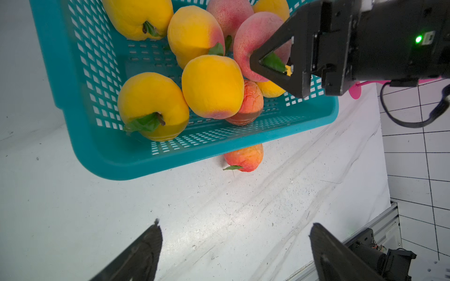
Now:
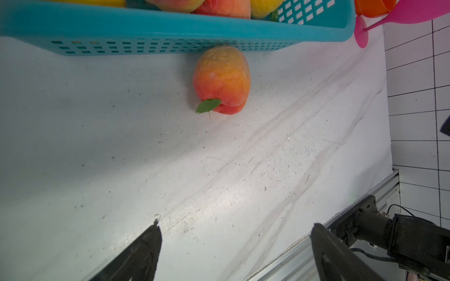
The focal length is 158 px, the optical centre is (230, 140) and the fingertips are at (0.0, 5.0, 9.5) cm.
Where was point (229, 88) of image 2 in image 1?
[249, 161]
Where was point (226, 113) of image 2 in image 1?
[245, 171]
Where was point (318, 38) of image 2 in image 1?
[310, 127]
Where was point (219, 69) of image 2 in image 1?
[242, 150]
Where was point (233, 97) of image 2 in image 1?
[251, 165]
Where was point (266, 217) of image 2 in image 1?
[273, 248]
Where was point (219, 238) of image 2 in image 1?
[236, 264]
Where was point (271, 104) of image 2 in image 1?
[277, 155]
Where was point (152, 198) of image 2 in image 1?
[191, 233]
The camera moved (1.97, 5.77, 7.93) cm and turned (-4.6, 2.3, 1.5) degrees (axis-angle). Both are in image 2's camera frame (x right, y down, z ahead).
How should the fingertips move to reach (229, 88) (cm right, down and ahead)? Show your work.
Match in image 1: (249, 161)
Lens distortion: small, but non-square pixels can throw off triangulation
Estimated depth ≈ 15.8 cm
Right of the camera ≈ -0.1 cm
Down from the camera ≈ -4.9 cm
From the fingertips = (right, down, depth) - fingertips = (-0.1, -4.9, 15.8) - (0.0, 5.0, 9.5) = (-0.1, -9.9, 6.3) cm
Is that point where the fingertips would close? no
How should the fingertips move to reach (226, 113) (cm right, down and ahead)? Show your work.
Match in image 1: (245, 171)
Lens distortion: small, but non-square pixels can throw off triangulation
Estimated depth ≈ 19.1 cm
Right of the camera ≈ -0.5 cm
Down from the camera ≈ -3.1 cm
From the fingertips = (right, down, depth) - fingertips = (-0.5, -3.1, 19.1) - (0.0, 5.0, 9.5) = (-0.5, -8.1, 9.6) cm
Is that point where the fingertips would close? no
